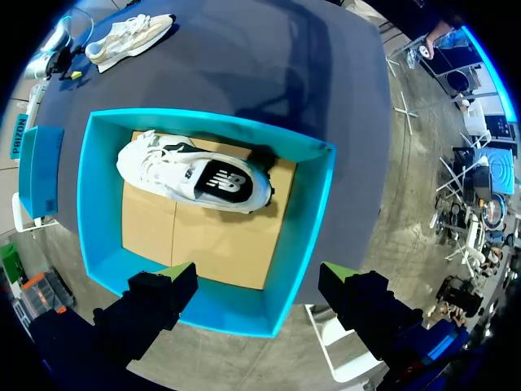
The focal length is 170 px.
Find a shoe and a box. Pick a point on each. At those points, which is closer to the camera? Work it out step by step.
Shoe: pixel (165, 166), depth ≈ 21.1 cm
Box: pixel (220, 307), depth ≈ 25.9 cm
Compare the depths: 21.1 < 25.9
Answer: shoe
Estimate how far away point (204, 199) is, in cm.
24.3
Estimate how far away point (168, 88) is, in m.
0.28
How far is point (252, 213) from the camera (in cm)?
32.3
